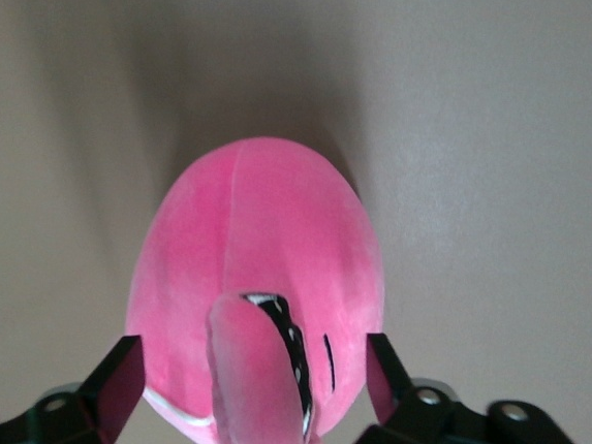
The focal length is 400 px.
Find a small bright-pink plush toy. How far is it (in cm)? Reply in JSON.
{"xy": [256, 294], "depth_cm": 14.9}
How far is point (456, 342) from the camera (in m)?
0.301
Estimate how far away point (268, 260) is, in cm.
17.7
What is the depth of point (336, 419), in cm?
20.7
